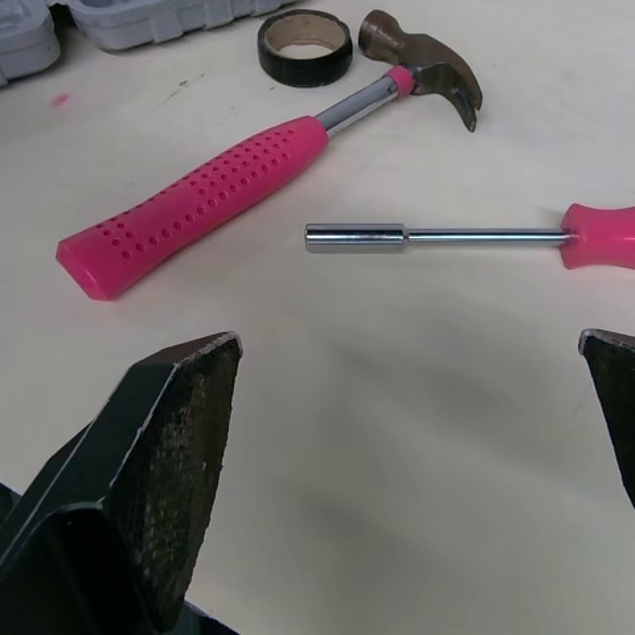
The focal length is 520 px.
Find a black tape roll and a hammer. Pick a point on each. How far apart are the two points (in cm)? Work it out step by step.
Black tape roll: pixel (303, 27), depth ≈ 23.1 cm
Hammer: pixel (115, 252), depth ≈ 15.7 cm
Difference across the image ≈ 12.2 cm
Depth difference = 23.1 - 15.7 = 7.4 cm
Distance = sqrt(difference across the image^2 + depth difference^2) = sqrt(12.2^2 + 7.4^2) = 14.3 cm
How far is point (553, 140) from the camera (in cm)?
21.2
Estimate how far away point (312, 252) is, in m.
0.177
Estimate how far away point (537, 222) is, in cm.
19.0
